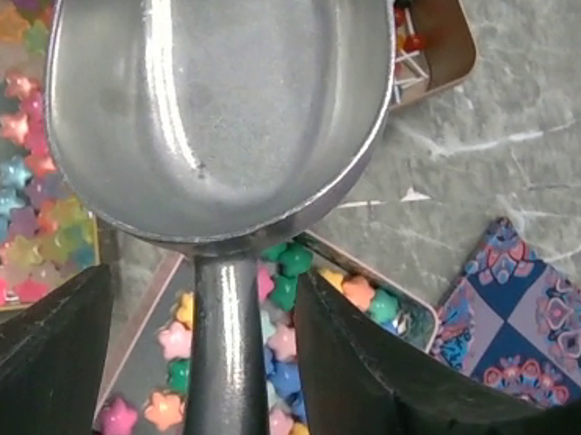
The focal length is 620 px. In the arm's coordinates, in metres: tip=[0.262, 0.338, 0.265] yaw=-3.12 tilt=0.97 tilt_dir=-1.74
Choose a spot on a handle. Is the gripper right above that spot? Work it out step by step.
Handle: pixel (226, 431)
Where the gripper would land: (200, 285)
Error right in the image ≈ -0.002 m
Error up in the image ≈ -0.025 m
Image right, in the arm's axes = (cos(yaw), sin(yaw)) = (cos(-3.12), sin(-3.12)) = (-1.000, -0.022)
Image up, in the arm's axes = (-sin(yaw), cos(yaw)) = (0.022, -1.000)
Move = error right × image right + error up × image up = -0.002 × (-1.000, -0.022) + (-0.025) × (0.022, -1.000) = (0.001, 0.025) m
New position = tip + move = (0.262, 0.338) + (0.001, 0.025) = (0.263, 0.363) m
Distance to move = √(0.001² + 0.025²) = 0.025 m
Lined up (within 0.02 m)? 0.025 ≥ 0.02, so no
